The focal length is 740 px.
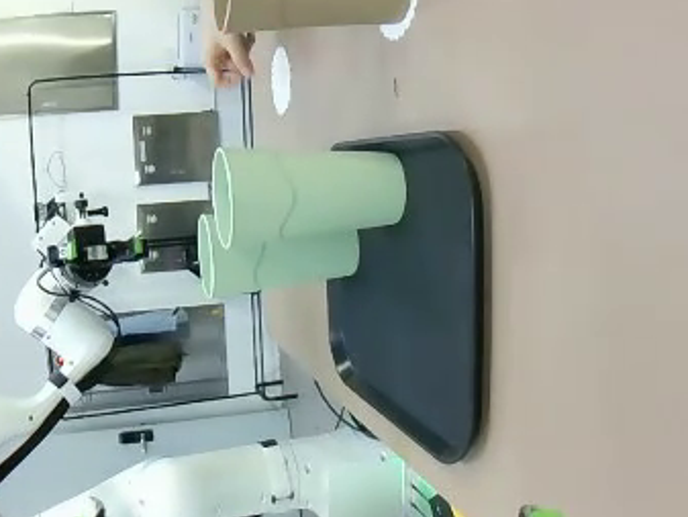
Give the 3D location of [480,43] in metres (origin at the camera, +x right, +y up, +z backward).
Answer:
(0.098, 0.154, -0.510)

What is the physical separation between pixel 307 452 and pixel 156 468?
23.2 centimetres

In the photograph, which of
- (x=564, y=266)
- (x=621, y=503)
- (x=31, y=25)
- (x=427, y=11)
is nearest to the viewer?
(x=621, y=503)

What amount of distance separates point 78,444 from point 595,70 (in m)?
4.31

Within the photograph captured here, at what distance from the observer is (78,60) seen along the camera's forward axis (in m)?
4.01

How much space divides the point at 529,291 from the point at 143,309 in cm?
404.8

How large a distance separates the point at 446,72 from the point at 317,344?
0.47 meters

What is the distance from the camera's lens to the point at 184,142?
14.082 feet

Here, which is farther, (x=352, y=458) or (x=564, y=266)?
(x=352, y=458)

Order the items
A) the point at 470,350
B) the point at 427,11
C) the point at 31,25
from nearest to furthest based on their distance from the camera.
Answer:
the point at 470,350 → the point at 427,11 → the point at 31,25

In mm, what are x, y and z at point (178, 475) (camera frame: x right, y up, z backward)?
(-226, -295, -965)

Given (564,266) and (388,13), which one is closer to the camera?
(564,266)

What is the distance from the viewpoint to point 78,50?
400.2cm

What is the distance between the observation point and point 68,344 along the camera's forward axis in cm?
114.9

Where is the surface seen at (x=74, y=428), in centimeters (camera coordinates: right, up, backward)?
(-160.9, -99.7, -413.9)

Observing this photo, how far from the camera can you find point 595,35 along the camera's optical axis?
0.39 meters

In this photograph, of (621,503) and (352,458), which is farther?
(352,458)

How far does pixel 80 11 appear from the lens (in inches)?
157.14

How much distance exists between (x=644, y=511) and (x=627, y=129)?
0.681ft

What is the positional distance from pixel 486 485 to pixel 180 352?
3896 mm

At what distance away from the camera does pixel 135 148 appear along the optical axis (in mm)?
4189

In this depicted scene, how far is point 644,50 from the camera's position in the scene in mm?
354

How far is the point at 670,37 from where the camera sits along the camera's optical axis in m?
0.34
